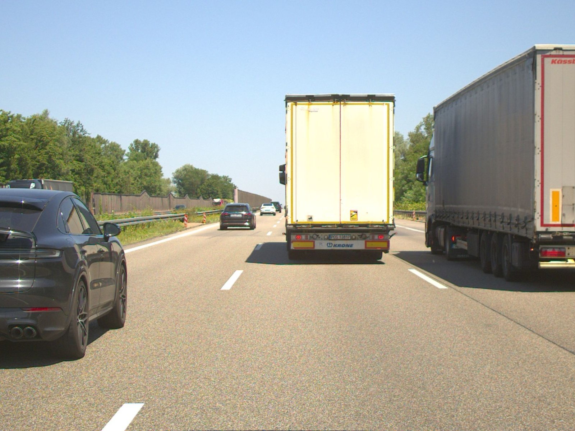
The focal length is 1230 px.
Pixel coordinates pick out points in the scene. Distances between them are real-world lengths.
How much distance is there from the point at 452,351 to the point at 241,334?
2717 mm

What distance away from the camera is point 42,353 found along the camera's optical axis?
9765 mm

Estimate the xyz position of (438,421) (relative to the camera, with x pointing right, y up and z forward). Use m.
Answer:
(1.04, -1.41, 8.50)

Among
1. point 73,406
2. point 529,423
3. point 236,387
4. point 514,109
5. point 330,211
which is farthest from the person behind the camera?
point 330,211

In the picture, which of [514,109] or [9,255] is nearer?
[9,255]

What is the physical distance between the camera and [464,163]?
96.8 feet

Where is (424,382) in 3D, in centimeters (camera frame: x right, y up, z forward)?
(114, -138, 1028)

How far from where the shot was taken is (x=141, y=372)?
35.6ft

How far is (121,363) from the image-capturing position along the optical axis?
11654 millimetres

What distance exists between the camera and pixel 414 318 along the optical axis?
1597cm

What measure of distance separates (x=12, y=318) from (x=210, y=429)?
6.25 feet

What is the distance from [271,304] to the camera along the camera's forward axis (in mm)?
18057

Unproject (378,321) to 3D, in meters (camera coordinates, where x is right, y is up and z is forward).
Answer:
(1.14, -1.31, 15.34)

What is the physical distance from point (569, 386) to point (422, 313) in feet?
21.0

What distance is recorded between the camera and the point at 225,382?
10364 mm

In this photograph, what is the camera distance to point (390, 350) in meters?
12.6

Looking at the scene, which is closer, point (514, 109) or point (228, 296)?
point (228, 296)

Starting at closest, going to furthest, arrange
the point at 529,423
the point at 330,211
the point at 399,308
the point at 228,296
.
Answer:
1. the point at 529,423
2. the point at 399,308
3. the point at 228,296
4. the point at 330,211

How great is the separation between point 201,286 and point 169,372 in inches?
422

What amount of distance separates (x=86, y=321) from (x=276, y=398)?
3.07 m

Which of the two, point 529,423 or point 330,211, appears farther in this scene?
point 330,211

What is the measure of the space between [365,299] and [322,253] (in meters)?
11.6

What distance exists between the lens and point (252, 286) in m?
21.6
